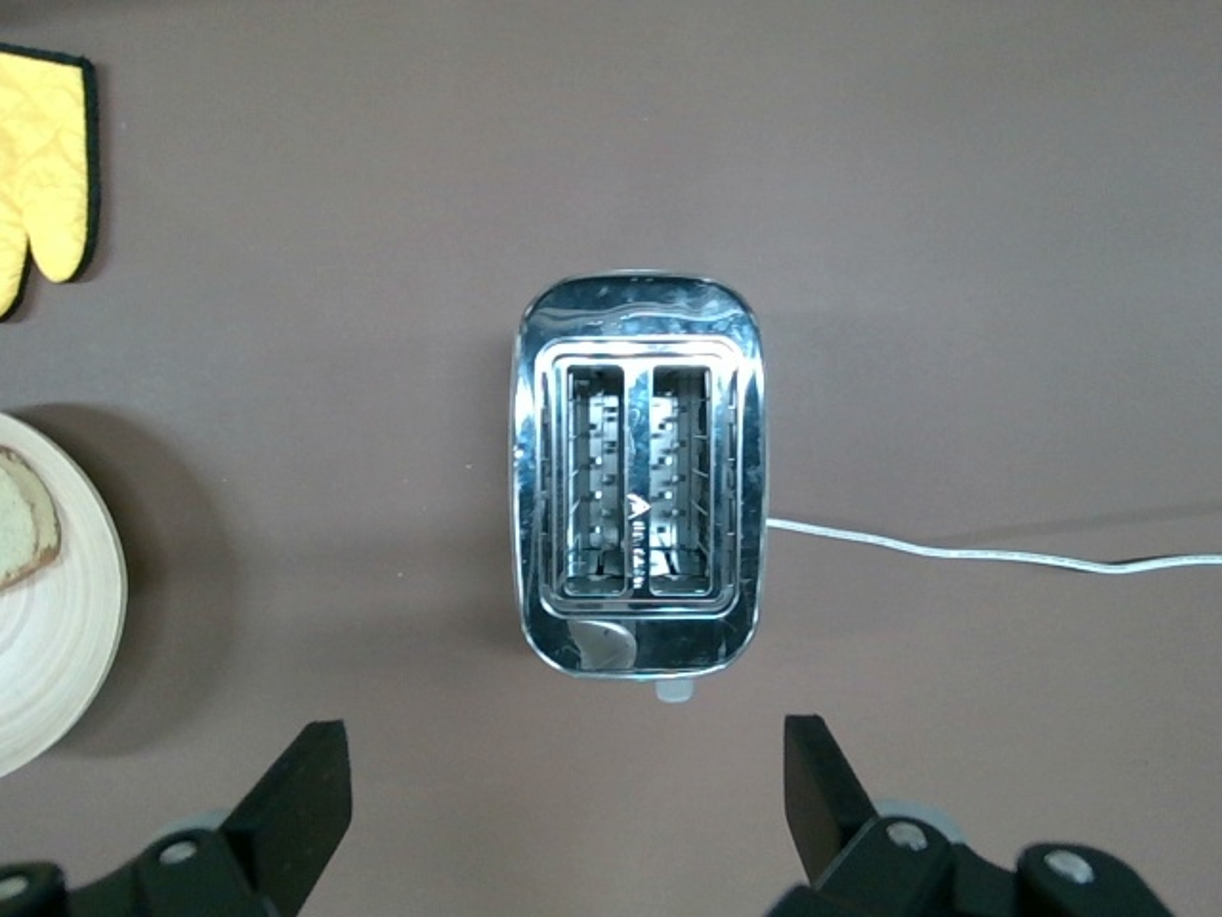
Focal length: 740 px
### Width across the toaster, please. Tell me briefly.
Maybe 15.4 centimetres.

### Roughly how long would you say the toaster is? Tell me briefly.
24.4 centimetres, roughly.

